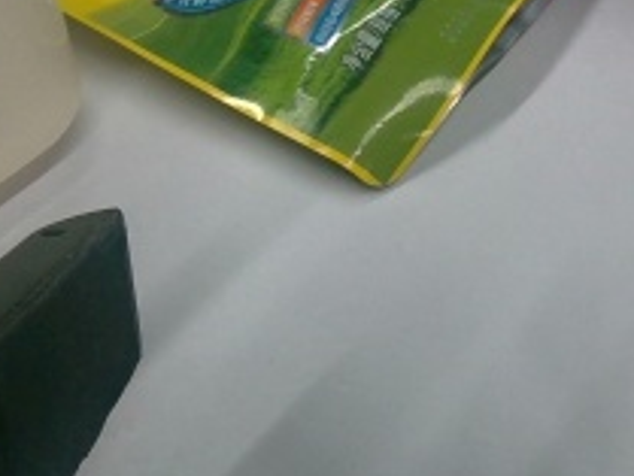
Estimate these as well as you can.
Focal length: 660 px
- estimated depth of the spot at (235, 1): 175 mm
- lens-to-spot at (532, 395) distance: 125 mm
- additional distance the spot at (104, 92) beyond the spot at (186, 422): 56 mm
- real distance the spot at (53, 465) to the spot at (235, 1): 133 mm
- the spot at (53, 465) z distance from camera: 76 mm
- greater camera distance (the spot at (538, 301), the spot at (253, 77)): the spot at (253, 77)
